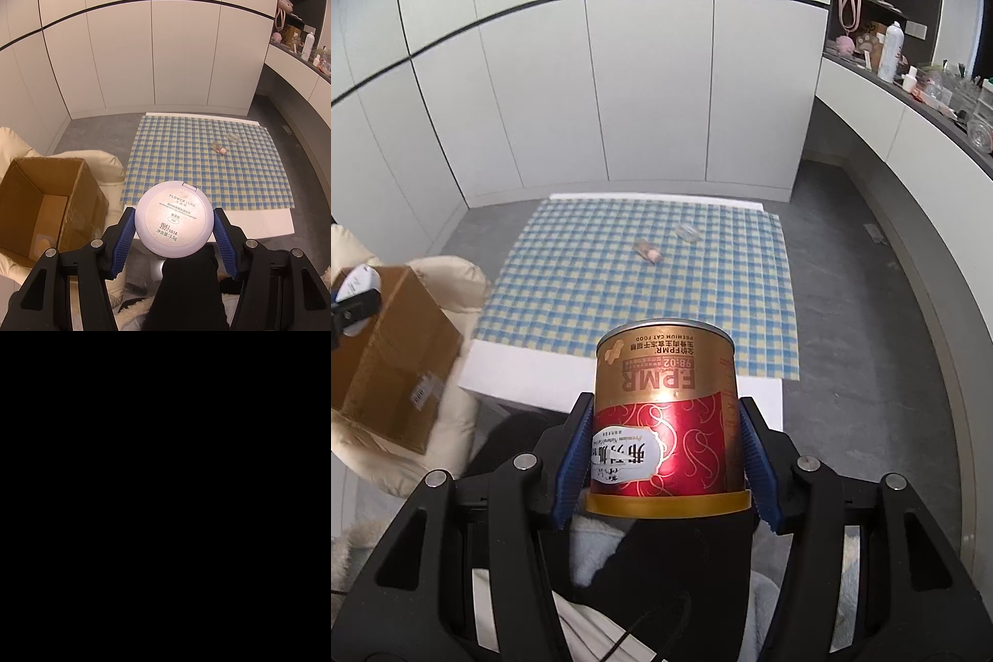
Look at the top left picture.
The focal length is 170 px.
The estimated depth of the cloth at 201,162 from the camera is 56 cm.
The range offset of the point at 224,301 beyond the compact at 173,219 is 20 cm.
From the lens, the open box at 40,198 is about 49 cm away.
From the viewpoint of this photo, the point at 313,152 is 111 cm away.
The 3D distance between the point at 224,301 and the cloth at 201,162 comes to 45 cm.
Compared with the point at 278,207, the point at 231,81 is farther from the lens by 75 cm.
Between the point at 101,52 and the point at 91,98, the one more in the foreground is the point at 101,52.
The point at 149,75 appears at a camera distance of 118 cm.
